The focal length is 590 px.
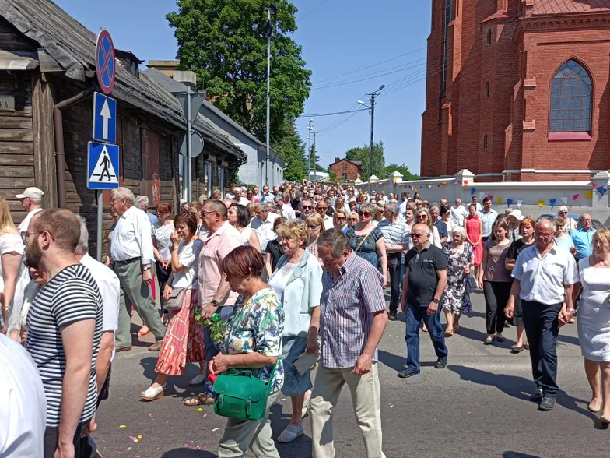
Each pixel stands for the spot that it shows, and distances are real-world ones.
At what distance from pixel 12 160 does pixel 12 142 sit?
26 cm

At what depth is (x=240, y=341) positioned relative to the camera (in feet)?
11.2

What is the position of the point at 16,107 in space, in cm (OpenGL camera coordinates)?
(-429, 180, -883)

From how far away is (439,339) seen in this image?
695cm

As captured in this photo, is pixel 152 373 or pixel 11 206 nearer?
pixel 152 373

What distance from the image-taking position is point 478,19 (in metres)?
34.8

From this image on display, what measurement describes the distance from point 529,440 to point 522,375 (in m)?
2.01

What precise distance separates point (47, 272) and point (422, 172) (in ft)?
134

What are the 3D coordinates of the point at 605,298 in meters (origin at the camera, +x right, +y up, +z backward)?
(2.77, -0.64, -5.33)

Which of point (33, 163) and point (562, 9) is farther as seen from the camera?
point (562, 9)

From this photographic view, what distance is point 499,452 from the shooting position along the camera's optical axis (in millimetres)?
4615

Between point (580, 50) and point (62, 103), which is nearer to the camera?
point (62, 103)

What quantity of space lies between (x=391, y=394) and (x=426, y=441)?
1.21 metres

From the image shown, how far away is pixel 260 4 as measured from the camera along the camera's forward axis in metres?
39.7

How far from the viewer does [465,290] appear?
8954 millimetres

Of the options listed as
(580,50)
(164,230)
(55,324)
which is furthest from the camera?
(580,50)

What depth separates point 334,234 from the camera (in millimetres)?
4227

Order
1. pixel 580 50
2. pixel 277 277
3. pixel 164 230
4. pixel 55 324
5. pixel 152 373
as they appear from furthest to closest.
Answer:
pixel 580 50 → pixel 164 230 → pixel 152 373 → pixel 277 277 → pixel 55 324

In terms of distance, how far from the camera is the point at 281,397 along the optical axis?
6043 mm

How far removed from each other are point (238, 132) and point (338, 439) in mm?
32344

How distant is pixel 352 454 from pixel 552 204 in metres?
20.3

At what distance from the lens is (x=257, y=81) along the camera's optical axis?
40843mm

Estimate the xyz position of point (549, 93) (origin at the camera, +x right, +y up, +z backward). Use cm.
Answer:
(1278, 709, -3015)
